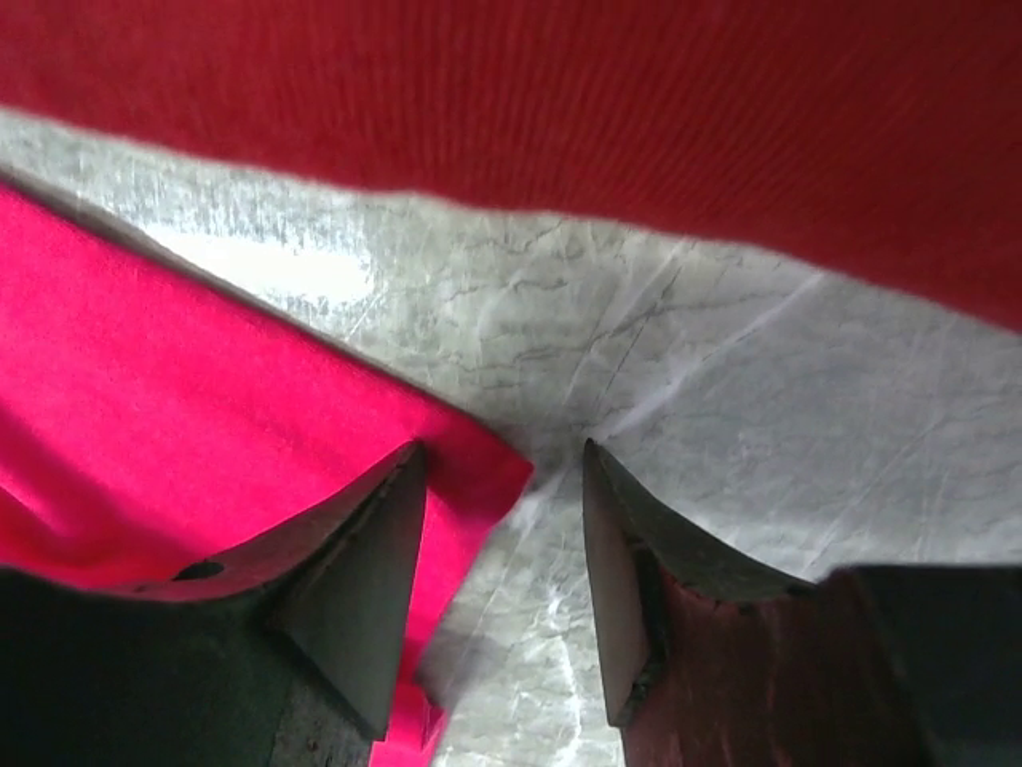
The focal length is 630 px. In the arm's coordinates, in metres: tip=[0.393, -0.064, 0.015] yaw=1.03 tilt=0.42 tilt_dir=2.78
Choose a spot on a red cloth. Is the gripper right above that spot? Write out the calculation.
Red cloth: pixel (176, 419)
Spot straight below the gripper: (501, 456)
Offset right in the image ~ -0.080 m
Offset up in the image ~ 0.007 m
Image right, in the arm's axes = (cos(yaw), sin(yaw)) = (cos(1.03), sin(1.03)) = (0.515, 0.857)
Image up, in the arm's axes = (-sin(yaw), cos(yaw)) = (-0.857, 0.515)
Move = offset right * image right + offset up * image up = -0.080 * (0.515, 0.857) + 0.007 * (-0.857, 0.515) = (-0.047, -0.065) m
Target = tip + move = (0.393, -0.064) + (-0.047, -0.065) = (0.346, -0.129) m
Distance to move = sqrt((-0.047)**2 + (-0.065)**2) = 0.080 m
Lined up (within 0.02 m)? 0.080 >= 0.02, so no
